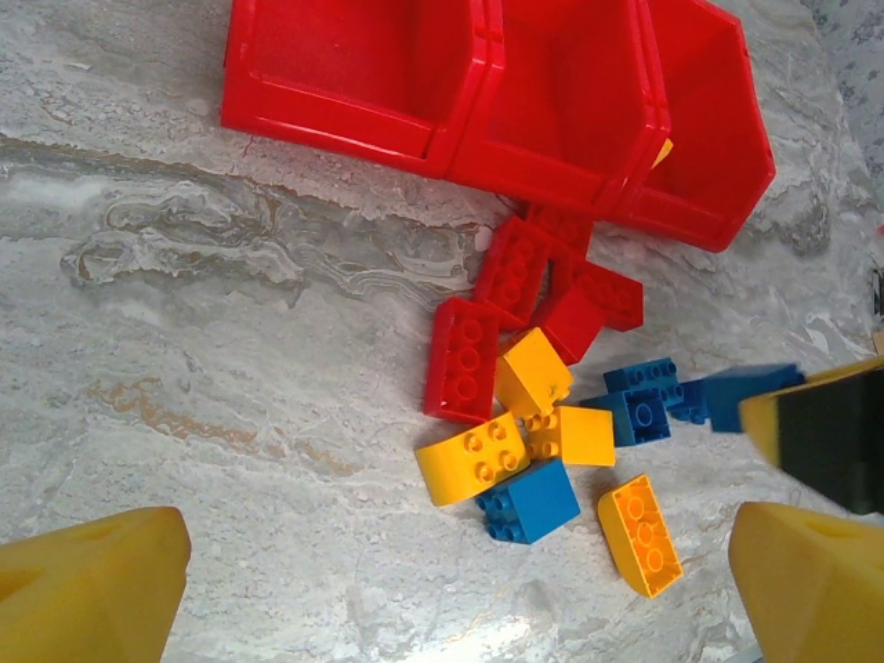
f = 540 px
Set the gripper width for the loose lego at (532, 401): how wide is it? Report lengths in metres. Roughly 0.043m
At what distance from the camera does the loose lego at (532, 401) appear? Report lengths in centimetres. Roughly 29.7cm
